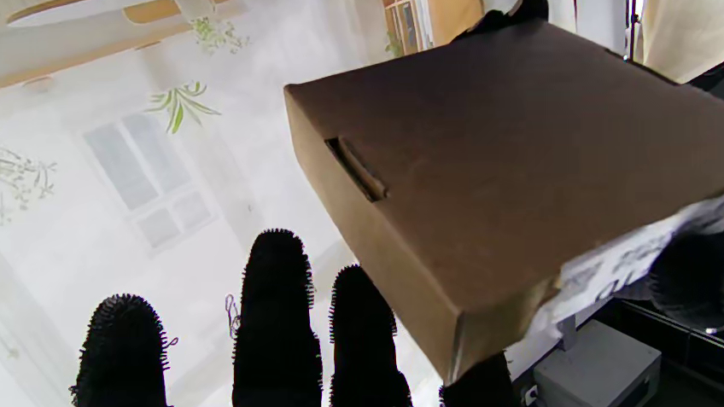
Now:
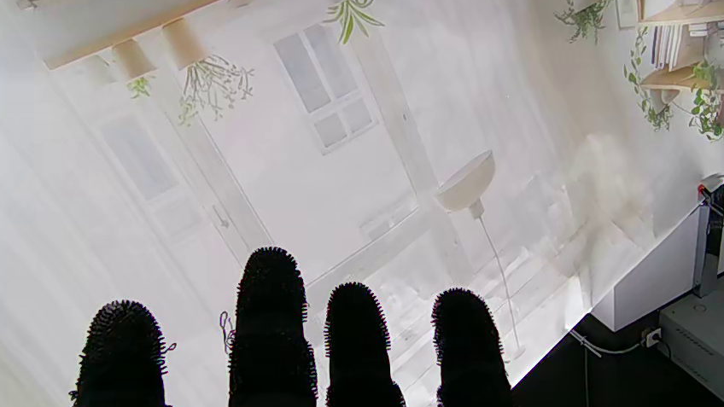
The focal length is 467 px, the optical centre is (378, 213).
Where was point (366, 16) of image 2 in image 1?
[199, 105]
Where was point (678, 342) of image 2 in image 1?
[552, 397]
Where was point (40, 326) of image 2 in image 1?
out of view
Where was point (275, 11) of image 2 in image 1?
[85, 99]
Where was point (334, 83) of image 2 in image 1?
[161, 175]
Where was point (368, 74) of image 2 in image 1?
[203, 165]
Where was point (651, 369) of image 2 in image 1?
out of view
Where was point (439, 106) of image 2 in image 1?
[287, 194]
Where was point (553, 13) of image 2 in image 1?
hidden
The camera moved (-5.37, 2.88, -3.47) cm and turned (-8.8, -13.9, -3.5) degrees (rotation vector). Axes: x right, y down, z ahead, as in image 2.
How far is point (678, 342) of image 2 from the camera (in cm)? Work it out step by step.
Match in image 1: (552, 397)
Lens distortion: small
Corrected for the turn = (552, 397) rotated by (8.8, 13.9, 3.5) degrees = (672, 350)
Shift in y = 350 - 342 = 8 px, too small to triangulate
Depth by eye: about 213.3 cm
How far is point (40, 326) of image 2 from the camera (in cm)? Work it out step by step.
Match in image 1: out of view, so can't triangulate
Depth by eye: about 50.5 cm
